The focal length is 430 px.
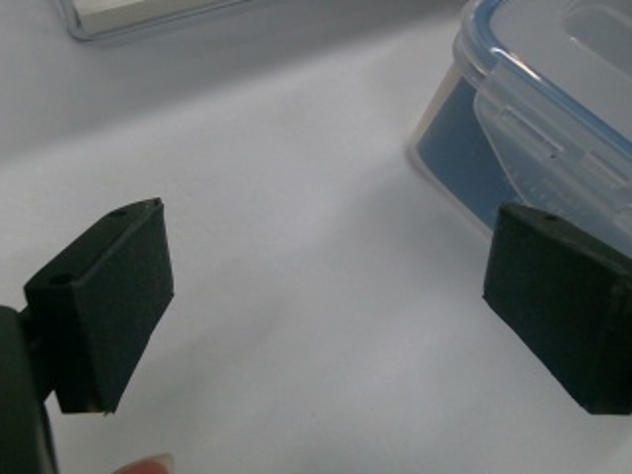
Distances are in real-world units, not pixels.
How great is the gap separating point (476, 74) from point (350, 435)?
0.406ft

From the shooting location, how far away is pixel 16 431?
0.05m

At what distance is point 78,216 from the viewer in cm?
15.2

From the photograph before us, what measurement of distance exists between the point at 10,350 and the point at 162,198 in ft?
0.35

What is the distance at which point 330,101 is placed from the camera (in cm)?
19.9

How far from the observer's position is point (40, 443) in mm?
48

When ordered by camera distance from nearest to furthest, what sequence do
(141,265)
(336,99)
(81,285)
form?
(81,285) → (141,265) → (336,99)

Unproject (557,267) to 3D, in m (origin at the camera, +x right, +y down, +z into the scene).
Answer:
(0.049, 0.006, 0.088)

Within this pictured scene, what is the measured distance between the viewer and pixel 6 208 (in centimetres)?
14.9

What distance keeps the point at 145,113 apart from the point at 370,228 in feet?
0.34

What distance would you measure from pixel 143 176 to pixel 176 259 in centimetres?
3.8

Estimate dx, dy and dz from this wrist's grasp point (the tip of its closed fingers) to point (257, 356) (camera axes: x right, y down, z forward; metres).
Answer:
(-0.020, 0.044, 0.035)

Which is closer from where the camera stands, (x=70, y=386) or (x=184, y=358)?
(x=70, y=386)

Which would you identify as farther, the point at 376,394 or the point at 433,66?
the point at 433,66

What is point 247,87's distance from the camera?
0.635ft

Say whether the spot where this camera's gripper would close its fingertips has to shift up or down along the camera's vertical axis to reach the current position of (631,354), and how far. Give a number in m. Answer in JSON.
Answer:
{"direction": "down", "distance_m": 0.025}

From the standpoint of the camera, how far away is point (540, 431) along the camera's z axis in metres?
0.15

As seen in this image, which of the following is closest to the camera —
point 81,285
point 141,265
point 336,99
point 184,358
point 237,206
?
point 81,285

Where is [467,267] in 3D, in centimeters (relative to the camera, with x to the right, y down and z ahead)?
(6.0, 1.2, 17.3)

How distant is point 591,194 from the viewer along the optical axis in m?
0.13

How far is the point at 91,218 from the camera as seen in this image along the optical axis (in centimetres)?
15.3

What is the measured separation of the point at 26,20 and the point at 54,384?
0.19 meters

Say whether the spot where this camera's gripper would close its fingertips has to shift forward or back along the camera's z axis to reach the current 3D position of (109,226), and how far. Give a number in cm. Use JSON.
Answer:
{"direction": "back", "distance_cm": 2.1}

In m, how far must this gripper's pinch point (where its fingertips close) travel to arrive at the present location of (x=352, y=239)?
0.06

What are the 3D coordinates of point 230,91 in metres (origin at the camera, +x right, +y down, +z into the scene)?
(-0.039, -0.065, 0.191)
